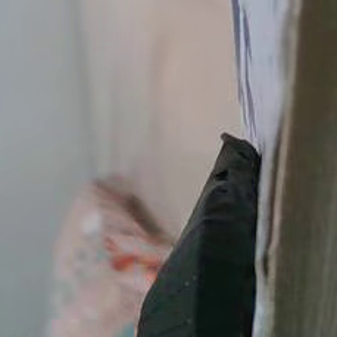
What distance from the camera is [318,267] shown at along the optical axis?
0.062m

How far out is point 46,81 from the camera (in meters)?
0.927

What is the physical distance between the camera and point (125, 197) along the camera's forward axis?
0.755m

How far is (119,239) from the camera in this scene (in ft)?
2.047

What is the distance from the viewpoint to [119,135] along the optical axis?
29.53 inches

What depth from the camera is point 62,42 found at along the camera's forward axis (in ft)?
3.012

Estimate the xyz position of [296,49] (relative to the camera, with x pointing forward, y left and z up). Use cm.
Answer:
(5.6, -1.2, 1.1)

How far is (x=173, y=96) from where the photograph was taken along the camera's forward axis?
48.0cm

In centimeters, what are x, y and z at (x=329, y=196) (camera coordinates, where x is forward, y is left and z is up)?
(6.0, -1.6, -0.3)

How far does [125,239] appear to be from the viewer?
24.49 inches

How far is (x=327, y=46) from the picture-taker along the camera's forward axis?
0.183ft
